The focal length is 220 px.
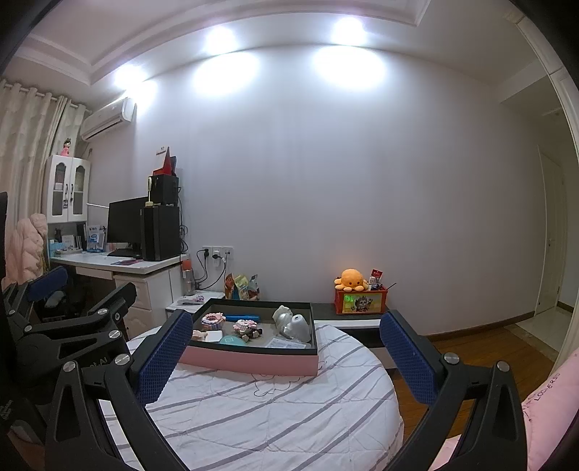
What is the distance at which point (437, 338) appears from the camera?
1.481 m

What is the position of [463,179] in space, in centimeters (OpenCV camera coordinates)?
(145.0, -56.0, 132.7)

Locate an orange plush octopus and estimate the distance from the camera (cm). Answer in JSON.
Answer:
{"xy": [350, 278], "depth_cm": 132.5}

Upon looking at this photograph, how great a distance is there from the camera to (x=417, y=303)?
1.488 metres

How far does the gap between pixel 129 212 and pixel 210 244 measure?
2.497ft

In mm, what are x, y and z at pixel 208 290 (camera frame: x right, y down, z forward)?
(-587, 323, 1627)

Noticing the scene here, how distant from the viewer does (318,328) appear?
0.537m

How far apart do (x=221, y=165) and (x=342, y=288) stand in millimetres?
1207

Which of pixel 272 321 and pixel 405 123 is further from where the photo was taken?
pixel 405 123

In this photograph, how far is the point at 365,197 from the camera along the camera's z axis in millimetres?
1448

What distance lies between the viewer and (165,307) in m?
1.280

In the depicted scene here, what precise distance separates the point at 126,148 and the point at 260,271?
1789 millimetres

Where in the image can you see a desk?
[90,260]

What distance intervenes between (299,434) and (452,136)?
211.3cm

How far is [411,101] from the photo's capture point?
130.4 cm

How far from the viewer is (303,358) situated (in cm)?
35.3

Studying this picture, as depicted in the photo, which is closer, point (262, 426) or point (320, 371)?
point (262, 426)

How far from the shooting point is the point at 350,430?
0.705 ft

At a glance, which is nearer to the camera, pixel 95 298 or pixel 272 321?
pixel 272 321
